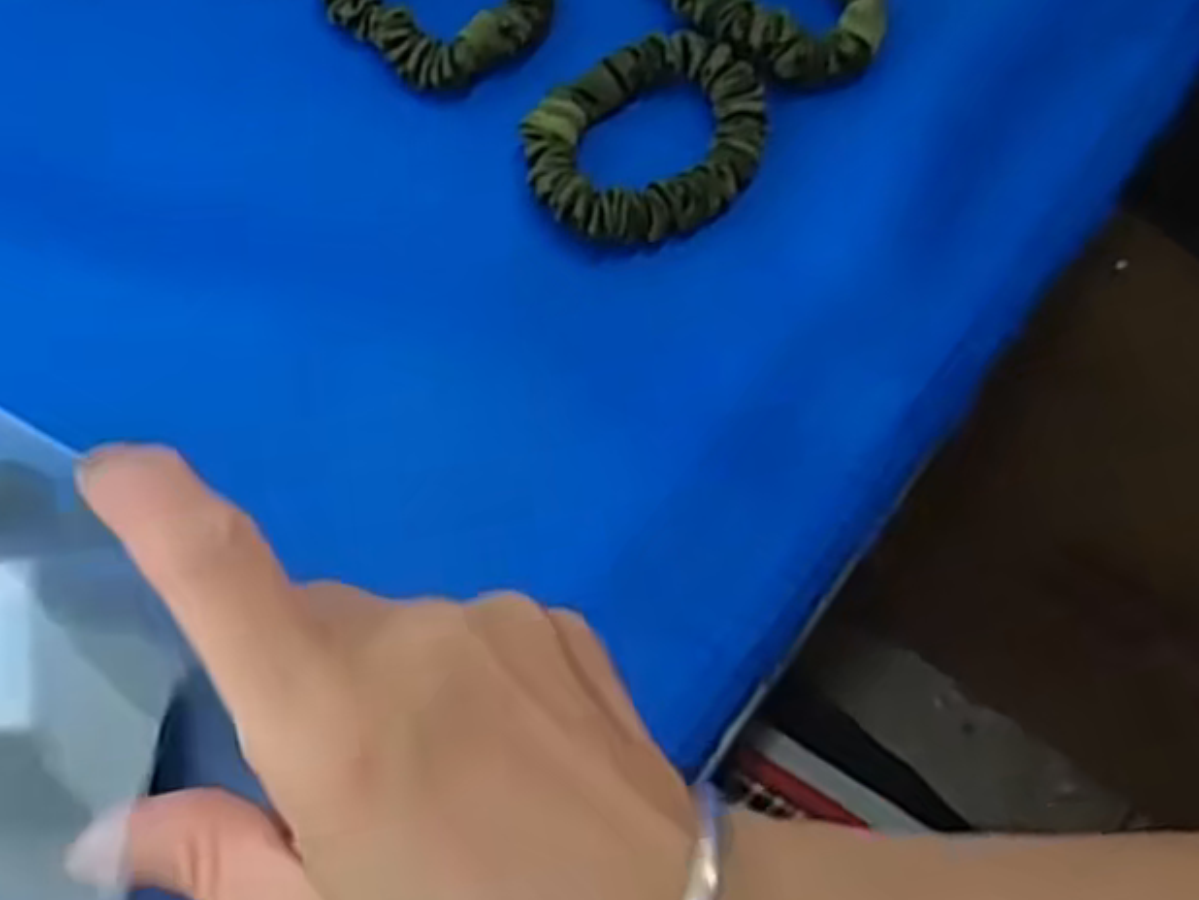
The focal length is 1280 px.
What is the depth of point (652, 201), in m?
0.357
